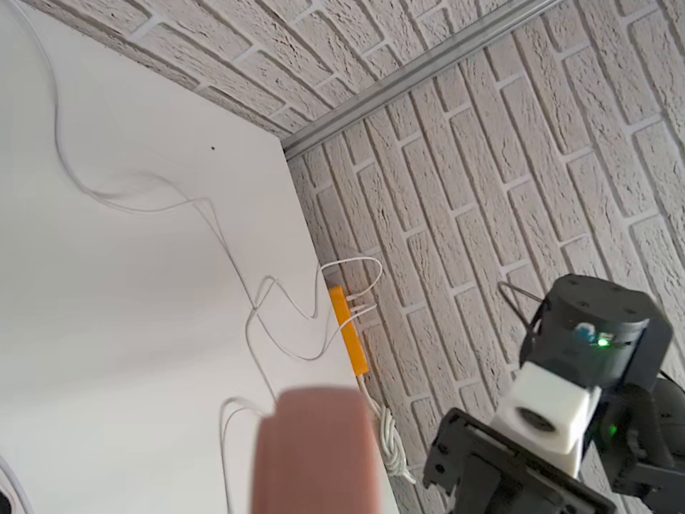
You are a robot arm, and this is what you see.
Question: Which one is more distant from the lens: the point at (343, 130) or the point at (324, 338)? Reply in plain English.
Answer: The point at (343, 130) sits farther back.

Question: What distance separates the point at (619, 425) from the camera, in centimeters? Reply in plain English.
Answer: 33.4 cm.

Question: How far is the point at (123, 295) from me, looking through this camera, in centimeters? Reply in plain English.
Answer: I'd estimate 42.9 cm.

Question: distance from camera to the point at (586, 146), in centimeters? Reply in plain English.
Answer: Estimated at 75.6 cm.

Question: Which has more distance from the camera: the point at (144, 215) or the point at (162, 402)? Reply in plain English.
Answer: The point at (144, 215) is deeper.

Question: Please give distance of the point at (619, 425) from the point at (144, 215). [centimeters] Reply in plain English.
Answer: I get 45.4 cm.

